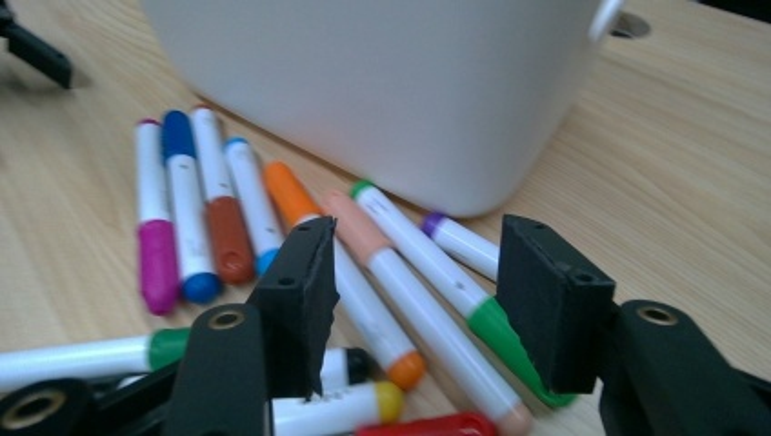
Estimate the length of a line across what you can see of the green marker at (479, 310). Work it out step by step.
Actual size ≈ 13.2 cm
Edge pixels: (360, 182), (566, 404)
Size in the image = √((566 - 360)² + (404 - 182)²) = 303 px
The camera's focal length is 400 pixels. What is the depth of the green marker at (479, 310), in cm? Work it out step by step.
Distance from the camera = focal length × actual size / size in the image = 400 × 13.2 / 303 = 17.4 cm
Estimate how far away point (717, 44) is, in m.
0.314
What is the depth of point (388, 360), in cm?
15.2
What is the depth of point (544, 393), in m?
0.145
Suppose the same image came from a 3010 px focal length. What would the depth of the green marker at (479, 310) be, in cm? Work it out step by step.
Distance from the camera = focal length × actual size / size in the image = 3010 × 13.2 / 303 = 131.1 cm
